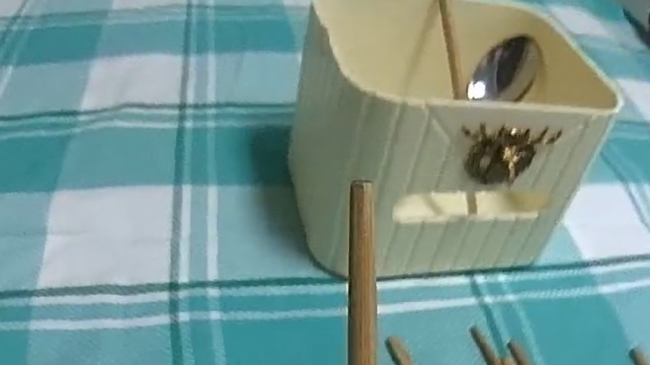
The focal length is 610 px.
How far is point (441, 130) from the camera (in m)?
0.275
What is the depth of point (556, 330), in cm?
34.9
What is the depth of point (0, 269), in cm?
30.6
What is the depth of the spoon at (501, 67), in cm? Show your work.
True size ≈ 4.2 cm
Edges: (476, 66), (540, 69)
Size in pixels = √((540 - 476)² + (69 - 66)²) = 64 px
Depth = focal length × true size / size in pixels = 610 × 4.2 / 64 = 40.0 cm
